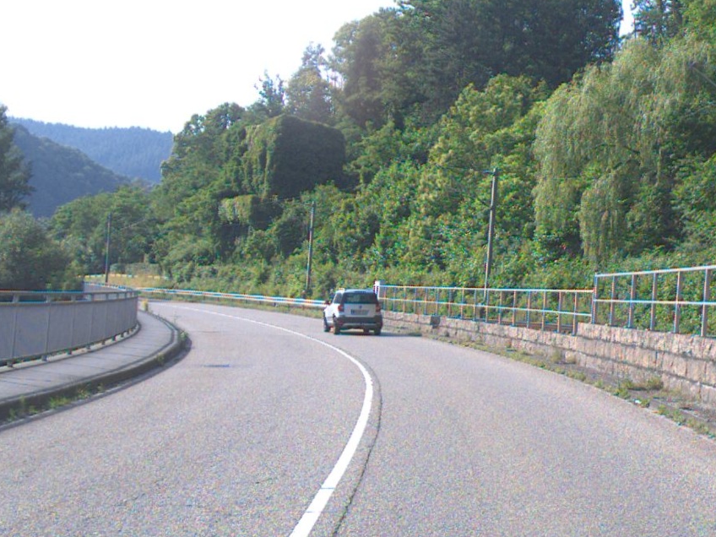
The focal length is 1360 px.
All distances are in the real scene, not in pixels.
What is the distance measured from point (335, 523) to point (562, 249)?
60.8 metres

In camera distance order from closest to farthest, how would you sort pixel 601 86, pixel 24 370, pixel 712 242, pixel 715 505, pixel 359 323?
1. pixel 715 505
2. pixel 24 370
3. pixel 359 323
4. pixel 712 242
5. pixel 601 86

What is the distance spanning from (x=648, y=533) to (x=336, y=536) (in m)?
2.04

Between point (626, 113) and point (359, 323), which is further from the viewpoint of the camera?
point (626, 113)

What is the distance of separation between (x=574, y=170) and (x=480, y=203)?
15227 mm

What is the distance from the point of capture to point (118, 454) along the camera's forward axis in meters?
13.5

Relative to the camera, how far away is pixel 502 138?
79752 millimetres

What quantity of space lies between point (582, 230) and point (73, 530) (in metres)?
53.7

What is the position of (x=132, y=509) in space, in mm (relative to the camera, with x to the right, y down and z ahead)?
(-1584, 1637, 9971)

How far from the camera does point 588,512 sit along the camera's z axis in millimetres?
9759

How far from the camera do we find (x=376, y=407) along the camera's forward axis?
63.2 feet

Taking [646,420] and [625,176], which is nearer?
[646,420]

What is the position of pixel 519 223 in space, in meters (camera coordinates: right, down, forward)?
(9.24, -2.49, 77.82)

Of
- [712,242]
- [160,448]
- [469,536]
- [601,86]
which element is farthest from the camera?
[601,86]

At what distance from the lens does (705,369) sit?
19.4 metres

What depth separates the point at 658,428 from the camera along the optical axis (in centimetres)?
1618

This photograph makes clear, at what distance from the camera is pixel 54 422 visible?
16.9 m

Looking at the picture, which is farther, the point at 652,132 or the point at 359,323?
the point at 652,132

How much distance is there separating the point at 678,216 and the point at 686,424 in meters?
42.3

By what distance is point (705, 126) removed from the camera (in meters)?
57.5

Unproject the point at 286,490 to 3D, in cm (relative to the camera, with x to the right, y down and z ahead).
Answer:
(-56, 169, 1098)

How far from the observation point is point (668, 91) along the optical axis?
6089 centimetres

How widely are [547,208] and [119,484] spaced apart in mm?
56048
